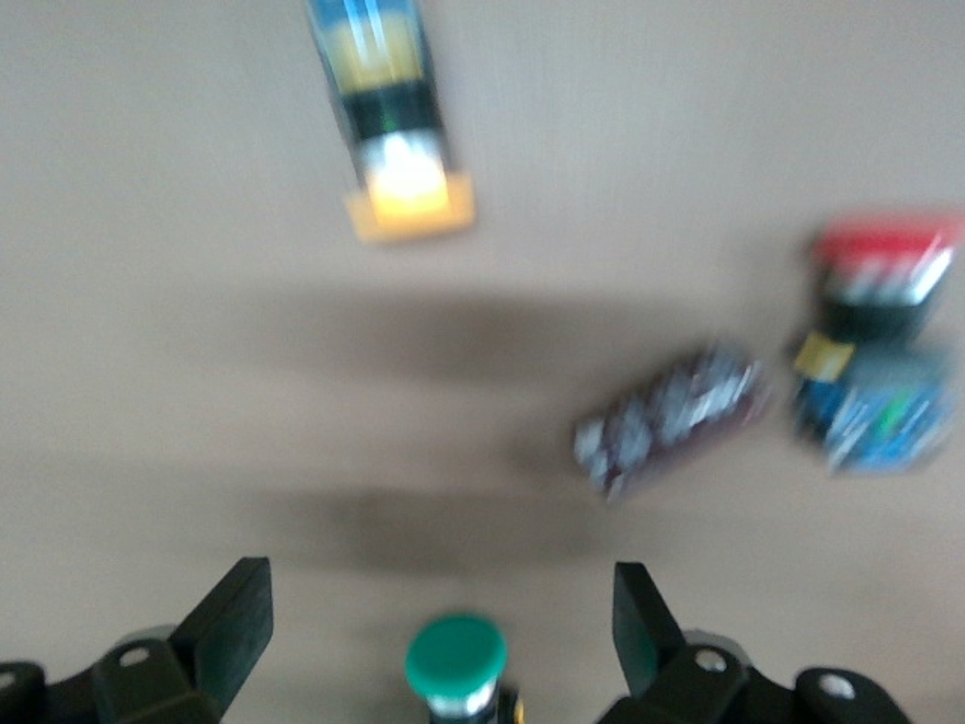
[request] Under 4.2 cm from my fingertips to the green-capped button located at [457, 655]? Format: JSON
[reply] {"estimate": false}
